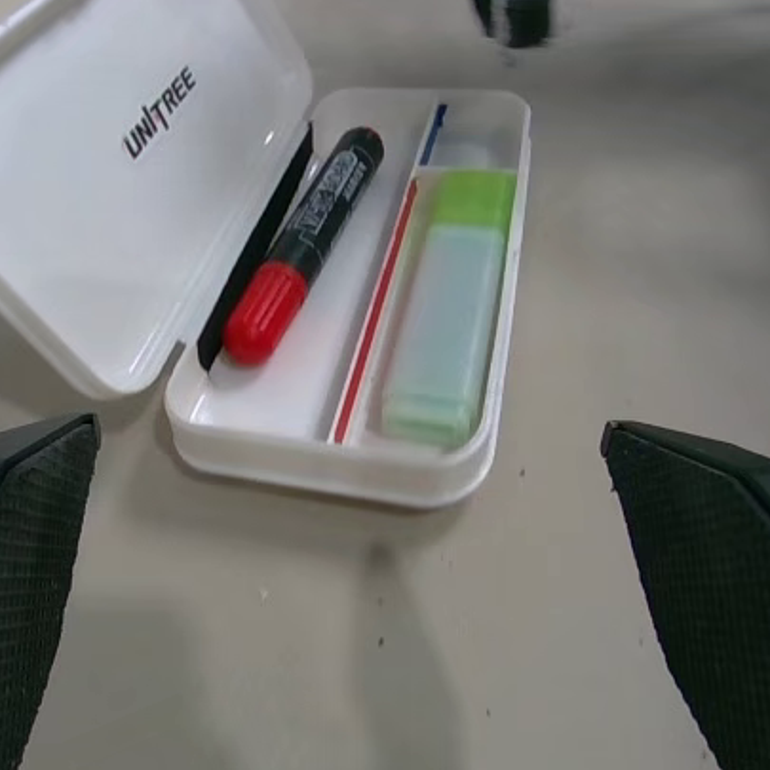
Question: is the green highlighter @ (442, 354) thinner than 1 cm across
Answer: no

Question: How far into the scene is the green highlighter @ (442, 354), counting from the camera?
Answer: about 21 cm

